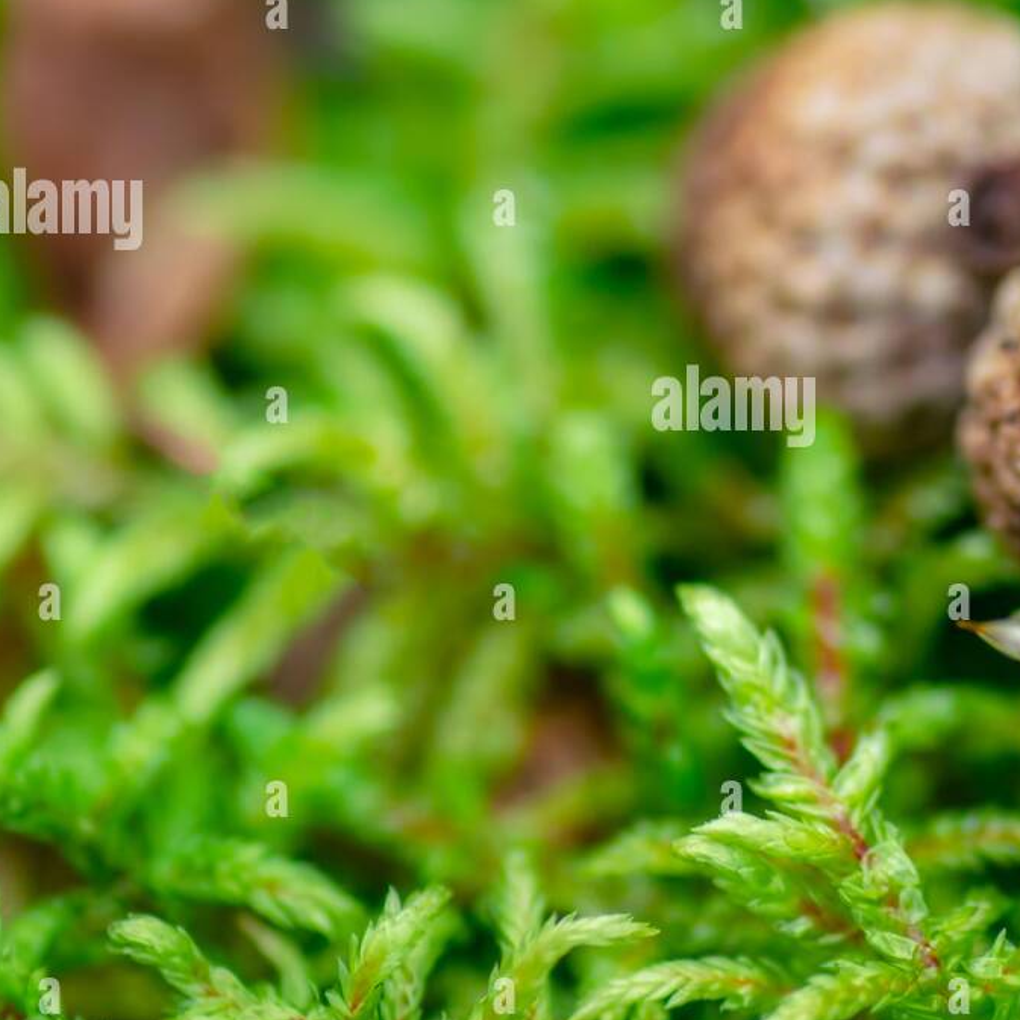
the camera and the spot at pixel [534, 740] less than 4.7 cm apart?
No.
distance camera the acorn cap at pixel [876, 205]
Approximately 8.6 cm.
If you stretched a string from the acorn cap at pixel [876, 205] straight to the spot at pixel [572, 106], how long would it be?
It's about 2.9 cm.
how far is the spot at pixel [800, 391] from the spot at pixel [85, 23] in real life
It's about 4.9 cm.
Give me the depth of the spot at pixel [85, 23].
11.2 cm.
Now determine: the spot at pixel [800, 391] or the spot at pixel [572, 106], which is farther from the camera?
The farther one is the spot at pixel [572, 106].
